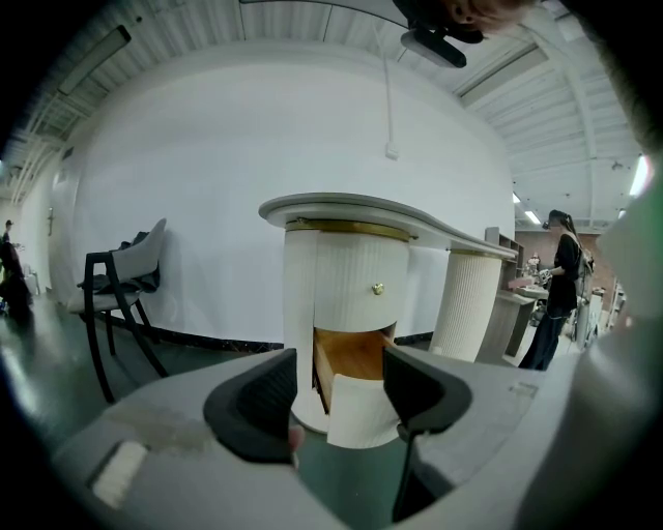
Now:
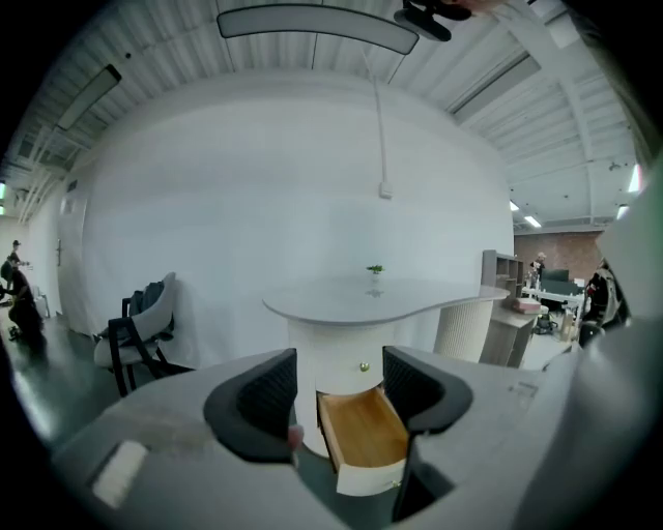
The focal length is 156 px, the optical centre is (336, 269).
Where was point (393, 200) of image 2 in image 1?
[398, 161]
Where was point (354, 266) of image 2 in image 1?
hidden
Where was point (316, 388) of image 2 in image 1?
[313, 326]
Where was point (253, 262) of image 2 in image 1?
[250, 210]
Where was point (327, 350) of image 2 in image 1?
[332, 266]
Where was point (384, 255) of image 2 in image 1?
hidden
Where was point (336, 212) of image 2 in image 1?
[340, 166]
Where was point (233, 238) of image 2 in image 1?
[231, 185]
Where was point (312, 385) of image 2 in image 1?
[309, 323]
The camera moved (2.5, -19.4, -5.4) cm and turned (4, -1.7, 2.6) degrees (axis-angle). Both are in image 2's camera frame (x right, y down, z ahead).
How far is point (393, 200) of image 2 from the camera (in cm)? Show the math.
Same point in image 1: (398, 161)
Lens distortion: too large to triangulate
Depth: about 93.4 cm
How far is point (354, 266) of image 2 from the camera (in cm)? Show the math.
Same point in image 1: hidden, so can't triangulate
Depth: about 91.5 cm
